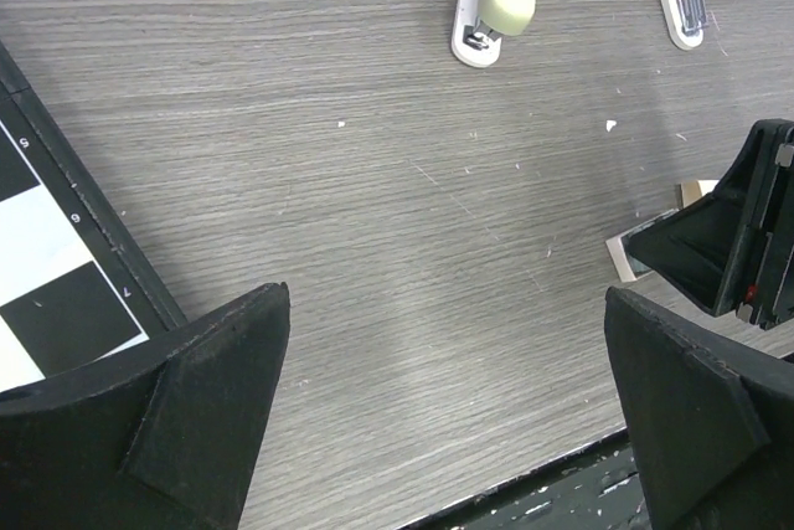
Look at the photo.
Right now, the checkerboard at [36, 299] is 16.7 centimetres from the gripper tips.
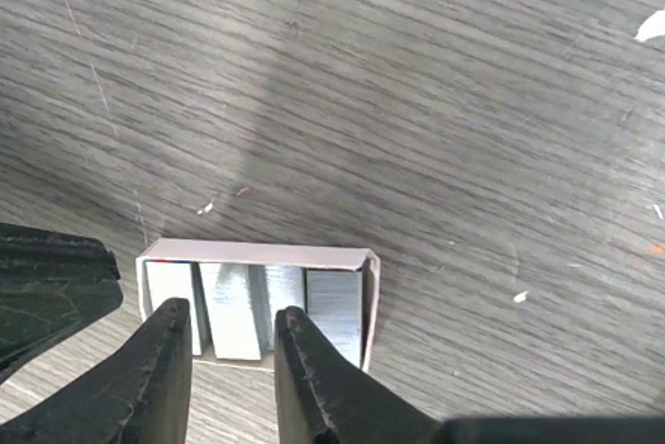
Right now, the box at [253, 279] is 1.3 centimetres from the gripper tips.
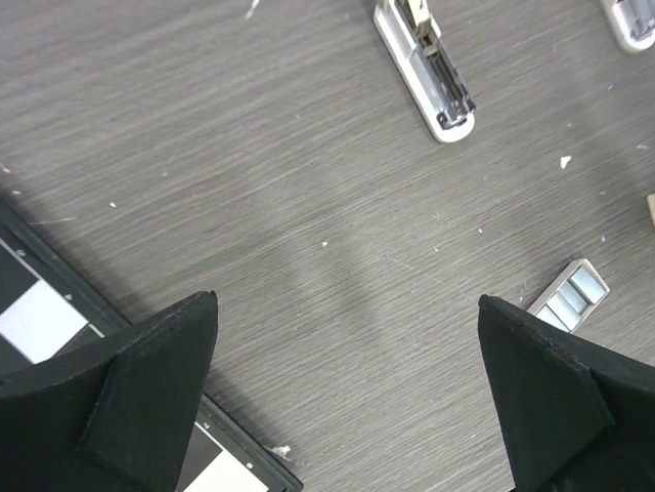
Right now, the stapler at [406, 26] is 20.2 centimetres from the gripper tips.
